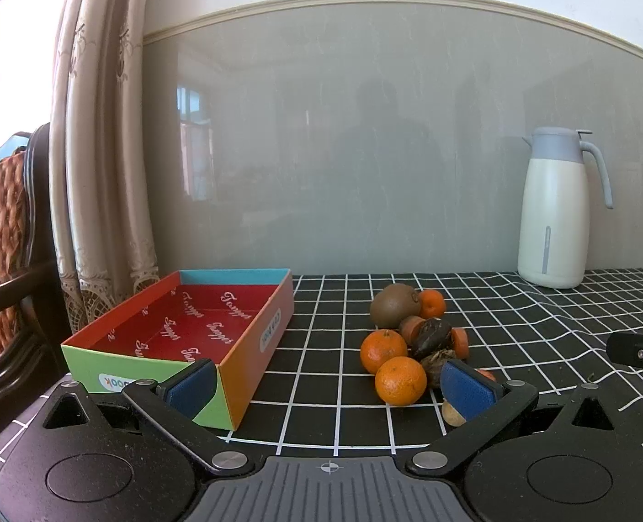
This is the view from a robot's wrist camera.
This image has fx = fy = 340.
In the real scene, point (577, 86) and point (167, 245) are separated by 0.935 metres, point to point.
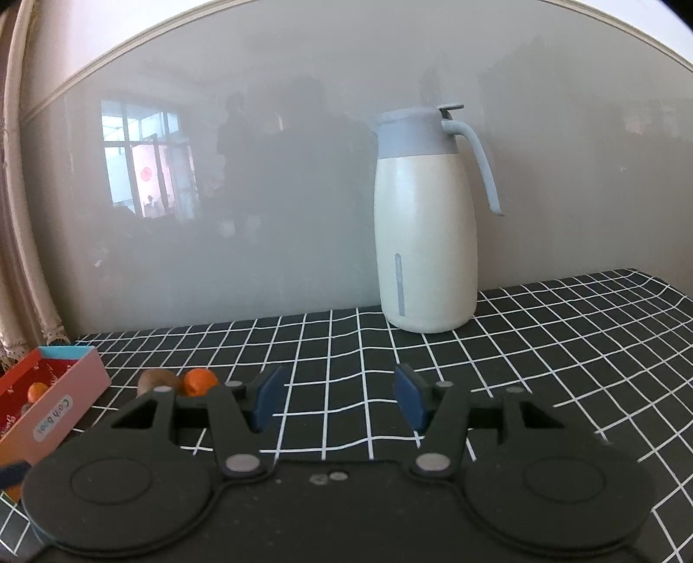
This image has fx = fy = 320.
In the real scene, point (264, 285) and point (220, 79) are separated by 0.348 metres, point to point.
